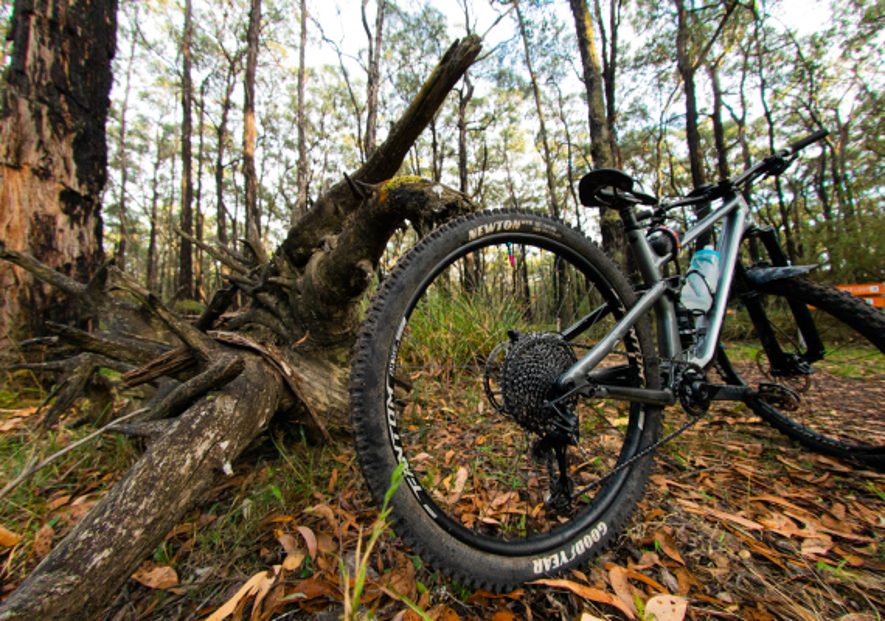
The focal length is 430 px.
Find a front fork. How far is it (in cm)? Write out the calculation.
Position in the image: (763, 319)
Edge pixels: (752, 227), (798, 373)
Apparent size = √((798 - 752)² + (373 - 227)²) = 153 px
Real size ≈ 45.4 cm
Depth = focal length · real size / apparent size = 430 · 45.4 / 153 = 127.6 cm
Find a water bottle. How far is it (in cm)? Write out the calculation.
Position in the image: (701, 280)
Edge pixels: (694, 309), (710, 246)
Apparent size = √((710 - 694)² + (309 - 246)²) = 65 px
Real size ≈ 17.9 cm
Depth = focal length · real size / apparent size = 430 · 17.9 / 65 = 118.4 cm
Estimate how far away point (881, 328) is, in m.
1.100
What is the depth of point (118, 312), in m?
1.102
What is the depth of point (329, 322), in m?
1.229
